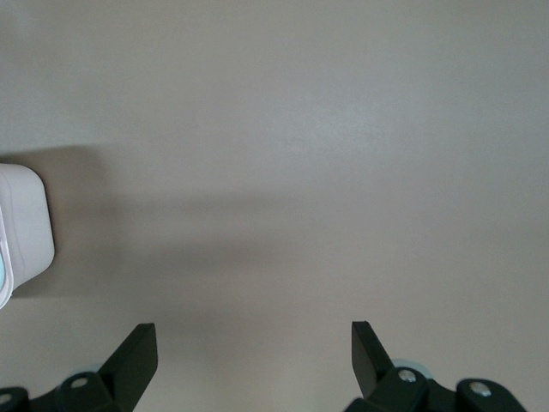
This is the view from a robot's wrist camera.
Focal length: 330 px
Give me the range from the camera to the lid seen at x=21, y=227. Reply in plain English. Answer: That's 19.6 inches.
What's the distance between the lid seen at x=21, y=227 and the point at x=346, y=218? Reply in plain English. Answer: Roughly 20.2 inches in a straight line.
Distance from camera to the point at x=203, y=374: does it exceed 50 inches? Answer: no
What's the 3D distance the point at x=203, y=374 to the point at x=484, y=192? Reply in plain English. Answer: Best guess: 24.0 inches.
